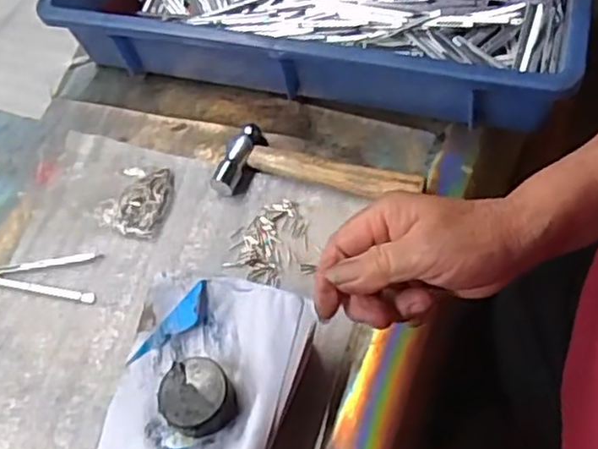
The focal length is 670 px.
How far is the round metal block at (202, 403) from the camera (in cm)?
38.0
